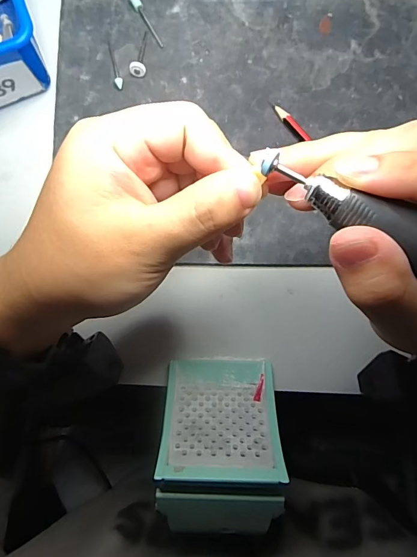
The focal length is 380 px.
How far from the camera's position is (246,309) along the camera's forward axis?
28.8 centimetres

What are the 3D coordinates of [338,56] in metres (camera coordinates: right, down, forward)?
(0.105, -0.180, 0.304)

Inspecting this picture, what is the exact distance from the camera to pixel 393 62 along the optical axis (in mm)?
304

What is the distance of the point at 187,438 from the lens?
239 mm

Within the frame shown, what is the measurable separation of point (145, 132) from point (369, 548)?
0.971 ft

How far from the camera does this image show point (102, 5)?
31.1 cm

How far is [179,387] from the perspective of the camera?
27.1cm

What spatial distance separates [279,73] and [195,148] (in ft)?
0.645

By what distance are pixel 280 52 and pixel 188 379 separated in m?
0.269

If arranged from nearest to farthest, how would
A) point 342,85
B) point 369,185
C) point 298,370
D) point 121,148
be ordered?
point 369,185
point 121,148
point 298,370
point 342,85

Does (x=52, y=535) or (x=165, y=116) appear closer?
(x=165, y=116)

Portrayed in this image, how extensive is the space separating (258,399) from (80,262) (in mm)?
168

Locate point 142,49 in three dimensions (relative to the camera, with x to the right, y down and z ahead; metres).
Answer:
(-0.053, -0.186, 0.305)

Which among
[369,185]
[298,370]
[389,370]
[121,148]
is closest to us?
[369,185]

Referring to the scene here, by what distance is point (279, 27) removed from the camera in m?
0.308

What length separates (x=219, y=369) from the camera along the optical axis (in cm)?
27.7

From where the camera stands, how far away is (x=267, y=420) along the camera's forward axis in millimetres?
249

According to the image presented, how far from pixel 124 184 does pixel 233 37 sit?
22.8 centimetres

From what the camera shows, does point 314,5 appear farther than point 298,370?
Yes

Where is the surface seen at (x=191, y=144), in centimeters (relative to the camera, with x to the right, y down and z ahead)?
(-0.7, -5.5, 15.5)

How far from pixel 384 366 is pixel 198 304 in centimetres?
13.4

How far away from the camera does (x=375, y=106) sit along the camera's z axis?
30.1 centimetres
